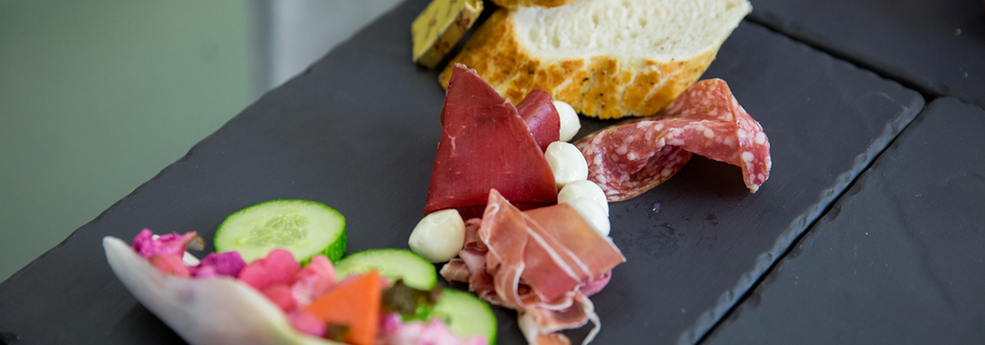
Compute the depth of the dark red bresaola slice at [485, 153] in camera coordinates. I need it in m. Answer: ~0.280 m.
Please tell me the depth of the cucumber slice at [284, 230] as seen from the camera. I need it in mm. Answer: ~268 mm.
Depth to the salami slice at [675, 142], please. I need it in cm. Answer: ~29.2 cm.
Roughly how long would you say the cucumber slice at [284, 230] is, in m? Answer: ~0.042 m.
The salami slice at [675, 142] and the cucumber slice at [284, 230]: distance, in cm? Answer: ~13.7 cm.
